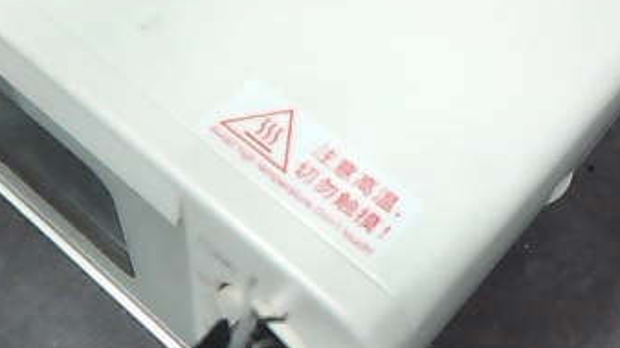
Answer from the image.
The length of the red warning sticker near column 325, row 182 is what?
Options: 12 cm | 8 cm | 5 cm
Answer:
5 cm
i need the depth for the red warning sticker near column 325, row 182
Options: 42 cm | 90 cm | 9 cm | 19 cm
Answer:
19 cm
